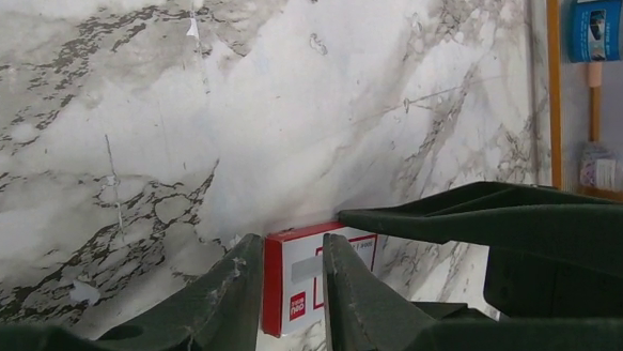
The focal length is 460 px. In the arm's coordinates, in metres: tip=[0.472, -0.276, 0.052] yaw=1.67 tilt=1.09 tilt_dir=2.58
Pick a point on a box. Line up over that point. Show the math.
Box: at (292, 249)
Going straight down, the gripper lands at: (231, 231)
Error right in the image ≈ 0.022 m
Error up in the image ≈ -0.010 m
Image right, in the arm's axes = (cos(yaw), sin(yaw)) = (cos(1.67), sin(1.67)) = (-0.099, 0.995)
Image up, in the arm's axes = (-sin(yaw), cos(yaw)) = (-0.995, -0.099)
Move = error right * image right + error up * image up = 0.022 * (-0.099, 0.995) + (-0.010) * (-0.995, -0.099) = (0.008, 0.023) m
Target = tip + move = (0.472, -0.276) + (0.008, 0.023) = (0.480, -0.253) m
Distance to move = sqrt(0.008^2 + 0.023^2) = 0.024 m
Lined up before the move (within 0.02 m)? 0.024 >= 0.02, so no
